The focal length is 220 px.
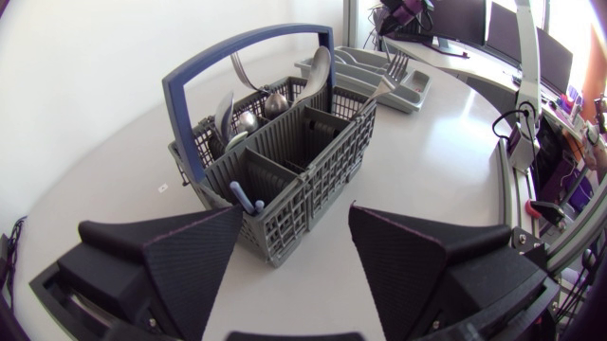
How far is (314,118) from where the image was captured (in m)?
0.267

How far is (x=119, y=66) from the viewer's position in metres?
0.433

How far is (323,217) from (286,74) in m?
0.529

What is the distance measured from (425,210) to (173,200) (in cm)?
38.5

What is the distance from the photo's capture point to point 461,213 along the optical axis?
0.245 meters

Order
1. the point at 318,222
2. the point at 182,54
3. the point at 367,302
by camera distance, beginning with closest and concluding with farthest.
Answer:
the point at 367,302 → the point at 318,222 → the point at 182,54

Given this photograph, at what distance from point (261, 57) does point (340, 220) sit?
0.804 meters

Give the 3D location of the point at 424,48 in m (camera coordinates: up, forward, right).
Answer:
(0.660, 1.045, 0.809)

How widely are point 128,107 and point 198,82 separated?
0.268m

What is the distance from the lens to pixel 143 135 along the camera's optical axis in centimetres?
45.6

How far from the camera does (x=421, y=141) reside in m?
0.375

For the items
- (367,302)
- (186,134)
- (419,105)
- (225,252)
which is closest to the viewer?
(225,252)

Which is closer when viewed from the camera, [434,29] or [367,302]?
[367,302]

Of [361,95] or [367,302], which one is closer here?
[367,302]

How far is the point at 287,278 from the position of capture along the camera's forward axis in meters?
0.212

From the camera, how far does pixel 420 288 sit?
0.046 m

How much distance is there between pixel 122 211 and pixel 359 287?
0.386 meters

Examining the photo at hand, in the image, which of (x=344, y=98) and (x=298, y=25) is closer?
(x=298, y=25)

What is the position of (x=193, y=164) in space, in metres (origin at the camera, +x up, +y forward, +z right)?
(-0.008, 0.156, -0.079)

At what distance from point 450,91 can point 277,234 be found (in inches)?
28.22

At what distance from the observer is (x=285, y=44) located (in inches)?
36.87

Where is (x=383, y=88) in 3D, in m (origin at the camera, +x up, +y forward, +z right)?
(0.083, 0.247, 0.112)

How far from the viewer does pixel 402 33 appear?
1.116 m
